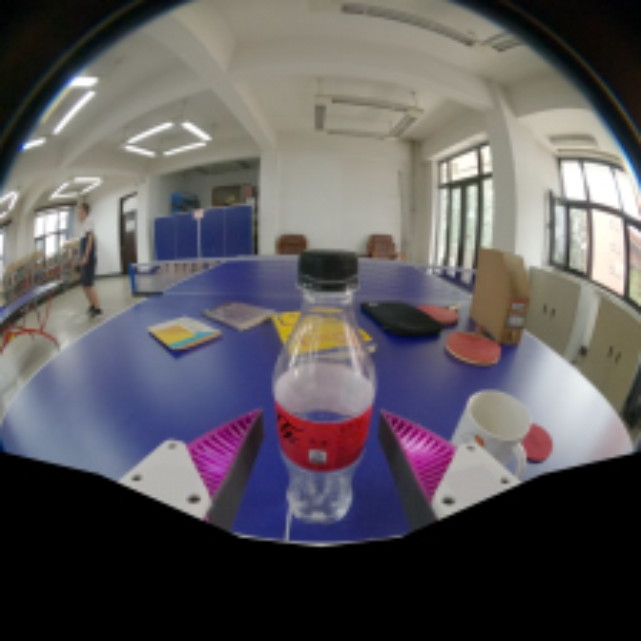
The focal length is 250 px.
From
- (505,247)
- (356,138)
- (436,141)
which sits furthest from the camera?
(356,138)

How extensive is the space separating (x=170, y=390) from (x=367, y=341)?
1.376 ft

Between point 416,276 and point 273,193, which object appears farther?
point 273,193

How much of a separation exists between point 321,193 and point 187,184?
5.471 m

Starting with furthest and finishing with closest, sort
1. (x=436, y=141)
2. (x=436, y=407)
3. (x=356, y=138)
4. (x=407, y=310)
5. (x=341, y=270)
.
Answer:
1. (x=356, y=138)
2. (x=436, y=141)
3. (x=407, y=310)
4. (x=436, y=407)
5. (x=341, y=270)

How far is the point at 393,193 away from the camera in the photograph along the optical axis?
5.666 metres

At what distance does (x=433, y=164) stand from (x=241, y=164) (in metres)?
5.909

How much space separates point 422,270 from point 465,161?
415.1 centimetres

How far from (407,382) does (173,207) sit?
29.786 ft

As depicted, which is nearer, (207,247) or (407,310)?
(407,310)

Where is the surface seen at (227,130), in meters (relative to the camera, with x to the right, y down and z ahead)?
(-2.287, -4.636, 4.442)

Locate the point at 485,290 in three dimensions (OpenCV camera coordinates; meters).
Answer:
(0.530, -0.094, 0.679)

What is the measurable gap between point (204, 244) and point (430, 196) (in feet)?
18.945

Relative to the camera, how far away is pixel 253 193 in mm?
5887

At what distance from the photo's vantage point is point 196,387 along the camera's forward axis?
39.4 cm

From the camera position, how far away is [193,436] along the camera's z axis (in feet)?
0.943

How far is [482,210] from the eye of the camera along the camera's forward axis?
3386 mm

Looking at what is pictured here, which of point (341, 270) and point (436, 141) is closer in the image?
point (341, 270)

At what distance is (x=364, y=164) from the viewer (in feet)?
17.675

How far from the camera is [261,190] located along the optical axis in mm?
5281

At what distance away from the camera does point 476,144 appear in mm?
2952

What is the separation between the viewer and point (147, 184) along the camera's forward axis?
5.209 meters

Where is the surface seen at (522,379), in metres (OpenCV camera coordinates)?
(0.450, 0.133, 0.407)
